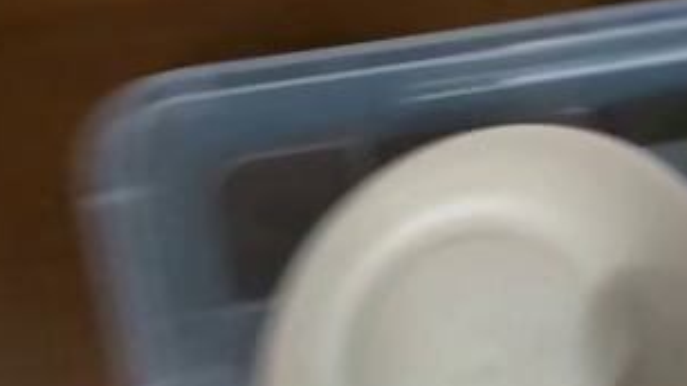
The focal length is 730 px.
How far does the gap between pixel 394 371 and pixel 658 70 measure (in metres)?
0.183

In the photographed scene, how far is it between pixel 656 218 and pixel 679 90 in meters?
0.088

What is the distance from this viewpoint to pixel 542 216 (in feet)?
1.031

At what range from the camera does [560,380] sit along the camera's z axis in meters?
0.327

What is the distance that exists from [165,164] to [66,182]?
12.2 centimetres

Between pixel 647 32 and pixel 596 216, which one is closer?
pixel 647 32

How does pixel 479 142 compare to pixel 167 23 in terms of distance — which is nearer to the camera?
pixel 479 142

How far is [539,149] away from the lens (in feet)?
0.920

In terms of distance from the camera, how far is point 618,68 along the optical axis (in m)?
0.258

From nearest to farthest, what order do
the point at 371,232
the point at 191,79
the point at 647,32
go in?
the point at 191,79 < the point at 647,32 < the point at 371,232

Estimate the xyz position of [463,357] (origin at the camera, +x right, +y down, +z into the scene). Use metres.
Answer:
(0.053, 0.074, 0.322)

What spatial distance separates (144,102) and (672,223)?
0.213m

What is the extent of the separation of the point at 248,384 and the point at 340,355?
4.1 centimetres

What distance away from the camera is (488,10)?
1.157 feet

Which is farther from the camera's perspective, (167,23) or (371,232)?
(167,23)

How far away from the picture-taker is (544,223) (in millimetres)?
317

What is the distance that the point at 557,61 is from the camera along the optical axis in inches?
9.76

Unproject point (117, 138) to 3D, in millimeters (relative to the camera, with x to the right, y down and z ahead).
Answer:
(-64, -15, 209)

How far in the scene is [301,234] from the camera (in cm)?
34.1

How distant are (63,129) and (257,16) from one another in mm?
103

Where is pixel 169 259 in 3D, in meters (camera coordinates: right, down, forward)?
(-0.056, 0.022, 0.234)

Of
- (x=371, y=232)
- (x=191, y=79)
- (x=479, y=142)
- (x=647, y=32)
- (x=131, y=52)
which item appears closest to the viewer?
(x=191, y=79)

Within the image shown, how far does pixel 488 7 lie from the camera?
0.353 metres
